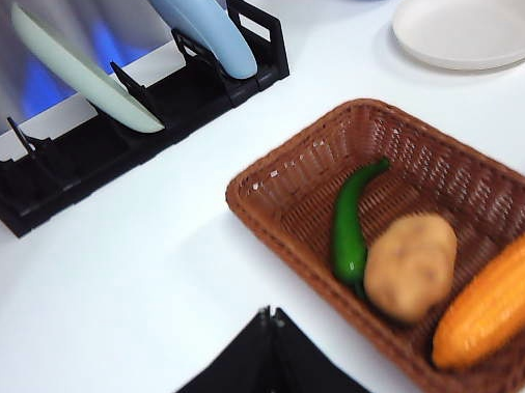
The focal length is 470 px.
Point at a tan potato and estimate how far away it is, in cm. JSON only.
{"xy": [410, 267], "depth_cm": 34.7}
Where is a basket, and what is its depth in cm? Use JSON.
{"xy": [282, 197], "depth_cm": 47.7}
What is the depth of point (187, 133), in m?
0.610
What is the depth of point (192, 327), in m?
0.437
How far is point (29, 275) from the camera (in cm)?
51.5
